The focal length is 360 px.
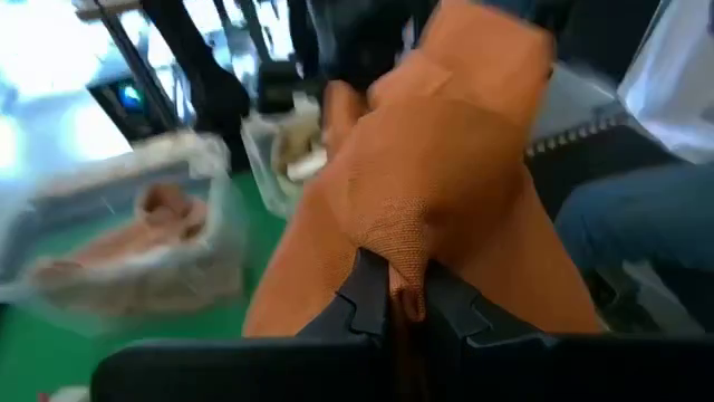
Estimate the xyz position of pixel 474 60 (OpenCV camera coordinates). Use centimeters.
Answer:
(4.6, -5.9, 14.6)

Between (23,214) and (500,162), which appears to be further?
(23,214)

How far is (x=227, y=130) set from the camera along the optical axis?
0.566 metres

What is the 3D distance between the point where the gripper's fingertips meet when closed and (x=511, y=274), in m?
0.040

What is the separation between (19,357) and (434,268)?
1.970 feet

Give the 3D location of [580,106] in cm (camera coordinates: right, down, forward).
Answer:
(43.2, -19.4, 70.2)

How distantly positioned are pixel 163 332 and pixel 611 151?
0.733 metres

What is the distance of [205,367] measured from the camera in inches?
1.41

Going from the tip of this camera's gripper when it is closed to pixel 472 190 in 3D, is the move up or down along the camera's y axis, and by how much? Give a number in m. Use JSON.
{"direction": "up", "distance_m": 0.024}

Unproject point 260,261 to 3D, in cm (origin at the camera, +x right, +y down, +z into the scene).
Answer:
(-14.0, 7.9, 50.8)

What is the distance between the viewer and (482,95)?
0.139m

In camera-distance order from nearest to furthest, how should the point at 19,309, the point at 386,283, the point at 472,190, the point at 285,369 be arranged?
the point at 285,369 → the point at 386,283 → the point at 472,190 → the point at 19,309

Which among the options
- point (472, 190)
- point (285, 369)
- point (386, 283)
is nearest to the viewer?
point (285, 369)

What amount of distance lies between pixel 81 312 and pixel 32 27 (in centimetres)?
325.1

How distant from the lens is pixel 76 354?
0.445 m

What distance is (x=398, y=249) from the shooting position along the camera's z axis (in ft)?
0.295

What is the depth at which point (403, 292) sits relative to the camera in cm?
8.4

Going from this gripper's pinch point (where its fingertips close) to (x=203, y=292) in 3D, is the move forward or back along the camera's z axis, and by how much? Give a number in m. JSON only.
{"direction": "forward", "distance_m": 0.337}

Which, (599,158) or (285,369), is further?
(599,158)

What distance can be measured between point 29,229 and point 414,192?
0.753 meters

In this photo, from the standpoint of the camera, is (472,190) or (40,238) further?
(40,238)

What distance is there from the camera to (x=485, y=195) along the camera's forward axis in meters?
0.110

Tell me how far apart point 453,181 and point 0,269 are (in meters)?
0.679

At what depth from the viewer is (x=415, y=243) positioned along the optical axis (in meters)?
0.090

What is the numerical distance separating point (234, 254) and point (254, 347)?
430mm

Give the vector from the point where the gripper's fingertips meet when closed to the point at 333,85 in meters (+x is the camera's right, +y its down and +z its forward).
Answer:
(-0.035, -0.130, 0.223)

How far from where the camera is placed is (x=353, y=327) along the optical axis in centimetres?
6.1
